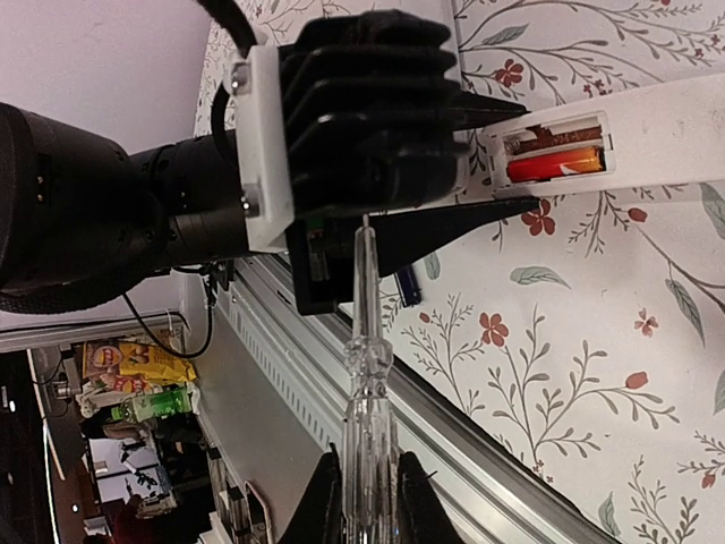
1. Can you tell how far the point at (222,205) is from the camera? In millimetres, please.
Around 136 millimetres.
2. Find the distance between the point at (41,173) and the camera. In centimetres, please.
About 7.4 centimetres.
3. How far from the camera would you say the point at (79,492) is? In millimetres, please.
The point at (79,492) sits about 2426 millimetres away.
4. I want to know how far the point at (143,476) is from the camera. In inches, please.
The camera is 111.0 inches from the point at (143,476).
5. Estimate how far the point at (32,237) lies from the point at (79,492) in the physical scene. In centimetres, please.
They're about 397.1 centimetres apart.
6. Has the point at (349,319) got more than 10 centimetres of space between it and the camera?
Yes
